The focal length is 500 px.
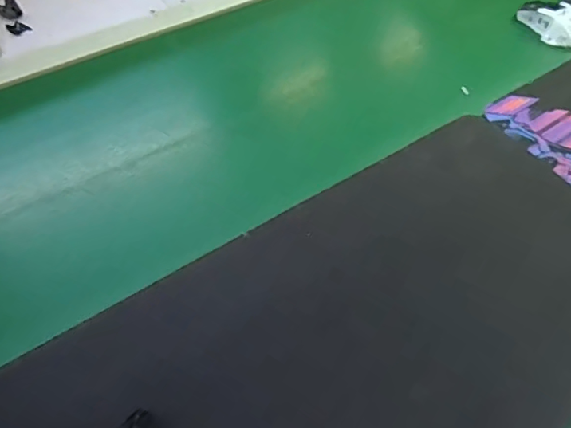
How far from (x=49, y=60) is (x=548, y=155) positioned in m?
0.657

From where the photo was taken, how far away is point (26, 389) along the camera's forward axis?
41.0cm

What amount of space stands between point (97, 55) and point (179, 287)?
40.6 centimetres

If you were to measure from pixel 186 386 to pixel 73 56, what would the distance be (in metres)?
0.496

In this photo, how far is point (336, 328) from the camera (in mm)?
460

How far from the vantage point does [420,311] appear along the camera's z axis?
47.6 centimetres

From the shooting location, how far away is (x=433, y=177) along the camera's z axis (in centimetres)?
58.0

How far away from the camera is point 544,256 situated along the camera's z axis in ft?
1.740

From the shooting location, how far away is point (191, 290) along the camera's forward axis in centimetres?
47.3

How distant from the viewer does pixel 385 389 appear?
44.5cm

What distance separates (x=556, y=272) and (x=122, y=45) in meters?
0.622

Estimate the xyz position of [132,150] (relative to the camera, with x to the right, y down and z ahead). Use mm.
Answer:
(-199, -84, 632)

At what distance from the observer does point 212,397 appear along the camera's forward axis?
0.426m

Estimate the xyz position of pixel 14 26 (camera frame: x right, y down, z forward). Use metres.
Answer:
(-0.419, -0.290, 0.733)

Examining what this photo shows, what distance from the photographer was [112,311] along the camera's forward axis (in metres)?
0.467

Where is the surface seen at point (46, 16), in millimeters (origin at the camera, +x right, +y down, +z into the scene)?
(-384, -317, 762)
